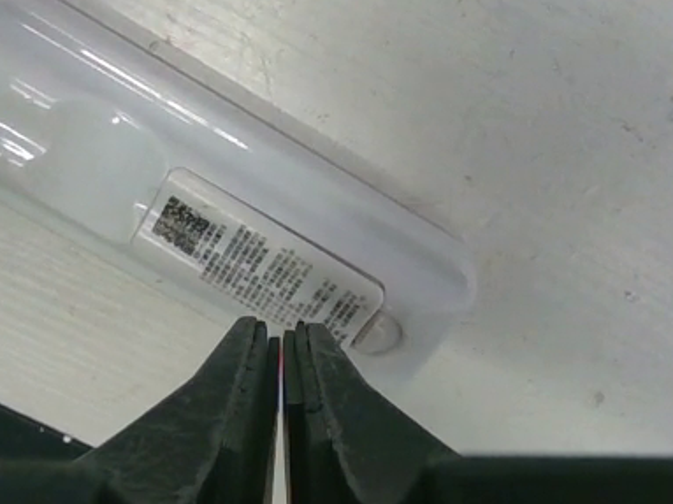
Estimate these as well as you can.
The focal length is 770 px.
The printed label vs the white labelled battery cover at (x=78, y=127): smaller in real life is the printed label.
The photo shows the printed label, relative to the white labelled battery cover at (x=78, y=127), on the right.
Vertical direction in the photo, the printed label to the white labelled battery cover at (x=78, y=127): up.
